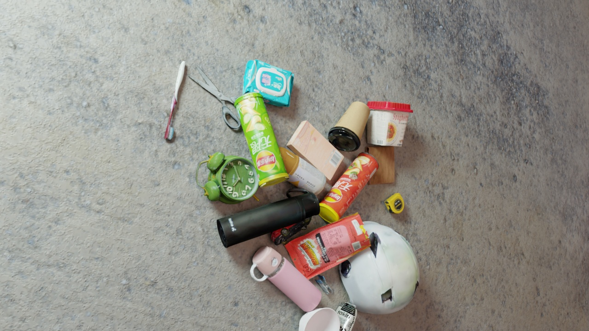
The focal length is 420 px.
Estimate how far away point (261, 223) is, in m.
0.974
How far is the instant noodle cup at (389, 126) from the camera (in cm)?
122.8
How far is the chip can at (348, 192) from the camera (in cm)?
115.6
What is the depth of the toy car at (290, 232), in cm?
106.2
